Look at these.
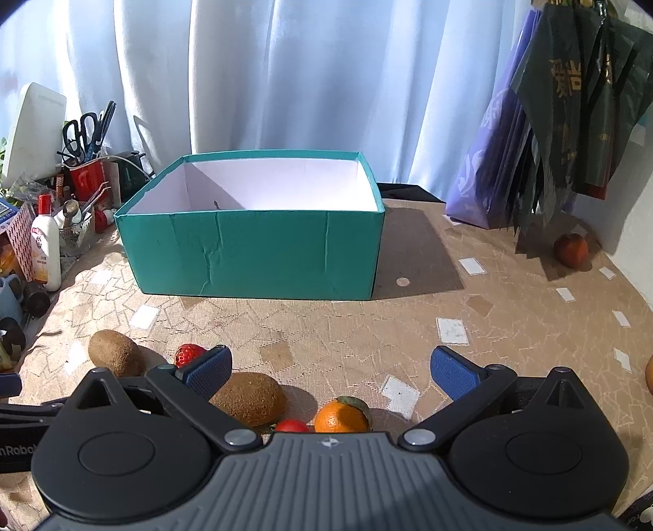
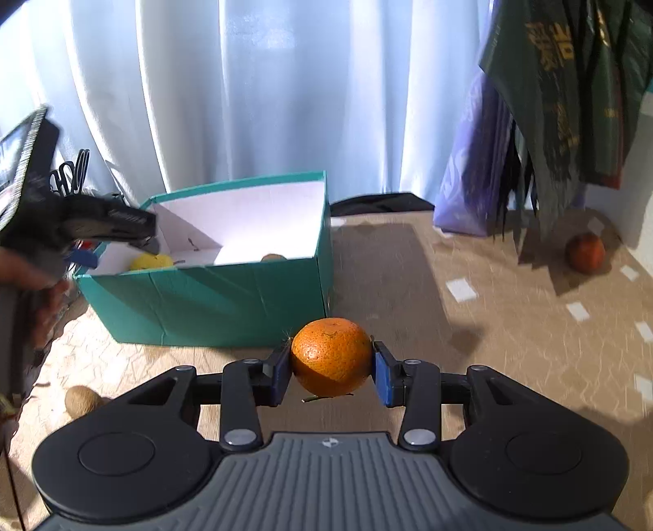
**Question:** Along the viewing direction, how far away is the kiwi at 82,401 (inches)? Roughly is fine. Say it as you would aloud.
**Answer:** Eight inches

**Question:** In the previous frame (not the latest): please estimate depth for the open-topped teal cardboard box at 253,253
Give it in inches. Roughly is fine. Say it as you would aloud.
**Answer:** Twelve inches

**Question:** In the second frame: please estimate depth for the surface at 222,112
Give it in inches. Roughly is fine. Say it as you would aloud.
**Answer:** Nineteen inches

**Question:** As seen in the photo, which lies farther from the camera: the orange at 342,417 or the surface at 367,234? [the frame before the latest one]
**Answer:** The surface at 367,234

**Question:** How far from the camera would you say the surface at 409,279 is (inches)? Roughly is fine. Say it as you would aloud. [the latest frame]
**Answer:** Fifteen inches

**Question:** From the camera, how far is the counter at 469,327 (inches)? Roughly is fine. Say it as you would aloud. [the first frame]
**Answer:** Twelve inches

